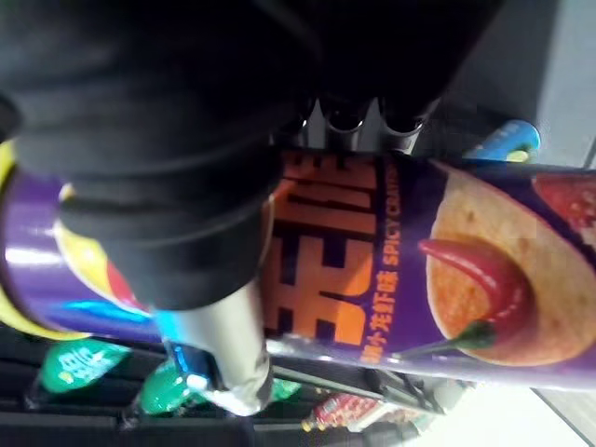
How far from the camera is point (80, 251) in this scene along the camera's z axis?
0.282 ft

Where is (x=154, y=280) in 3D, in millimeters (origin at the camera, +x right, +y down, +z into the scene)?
(-29, 10, 61)

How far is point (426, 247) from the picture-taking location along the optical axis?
8.2 cm

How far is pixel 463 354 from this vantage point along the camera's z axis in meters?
0.083

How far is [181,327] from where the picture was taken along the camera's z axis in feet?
0.227

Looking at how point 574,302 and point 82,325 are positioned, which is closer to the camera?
point 574,302

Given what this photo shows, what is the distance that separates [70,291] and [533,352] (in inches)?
5.65

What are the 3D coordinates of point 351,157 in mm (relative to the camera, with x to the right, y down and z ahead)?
(21, -26, 97)

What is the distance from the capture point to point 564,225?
0.260ft

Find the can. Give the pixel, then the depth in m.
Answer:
(446, 271), 0.081 m

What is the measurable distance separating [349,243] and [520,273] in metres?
0.049

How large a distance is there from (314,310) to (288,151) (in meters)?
0.055

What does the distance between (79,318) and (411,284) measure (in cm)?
11.0

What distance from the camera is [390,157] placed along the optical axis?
9.4cm

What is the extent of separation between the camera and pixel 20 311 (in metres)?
0.096

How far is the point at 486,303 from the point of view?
0.081 meters
